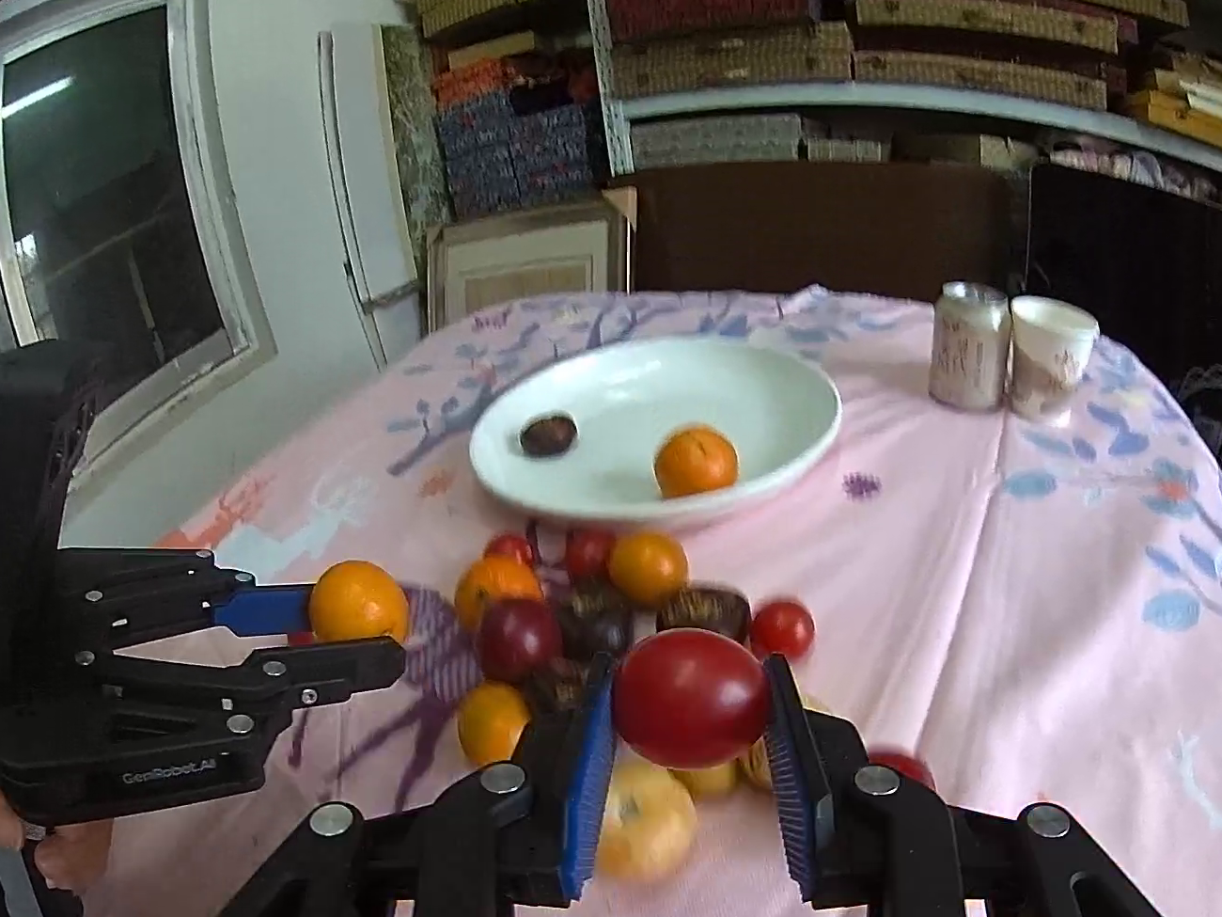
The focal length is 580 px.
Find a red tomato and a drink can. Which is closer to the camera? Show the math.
Red tomato: pixel (690, 691), depth ~ 10.4 cm
Drink can: pixel (972, 326), depth ~ 37.7 cm
Comparison: 10.4 < 37.7
Closer: red tomato
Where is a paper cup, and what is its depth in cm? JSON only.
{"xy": [1056, 335], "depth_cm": 34.0}
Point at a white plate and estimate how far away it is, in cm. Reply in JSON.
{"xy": [628, 394], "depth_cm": 47.1}
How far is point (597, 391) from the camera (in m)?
0.473
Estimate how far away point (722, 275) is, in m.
1.200
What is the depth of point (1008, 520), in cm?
30.7
